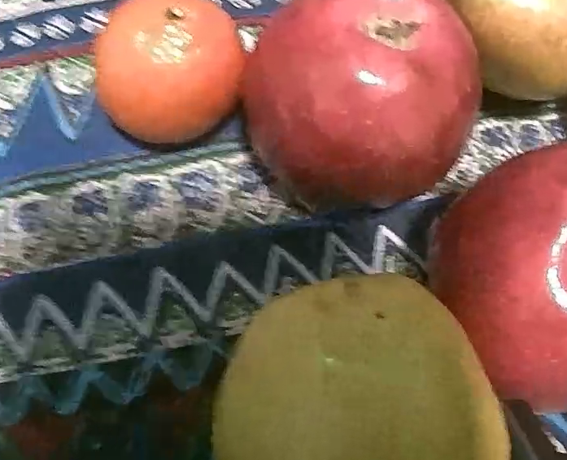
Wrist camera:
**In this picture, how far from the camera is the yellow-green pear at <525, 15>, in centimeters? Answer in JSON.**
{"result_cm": 12.9}

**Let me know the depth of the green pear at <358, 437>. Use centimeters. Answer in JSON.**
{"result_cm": 7.4}

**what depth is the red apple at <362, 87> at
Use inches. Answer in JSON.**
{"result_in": 4.4}

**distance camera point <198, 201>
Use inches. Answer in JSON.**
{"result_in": 6.0}

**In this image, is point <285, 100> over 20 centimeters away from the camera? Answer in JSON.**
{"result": false}

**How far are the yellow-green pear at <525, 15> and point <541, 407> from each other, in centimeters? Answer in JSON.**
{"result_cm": 11.3}

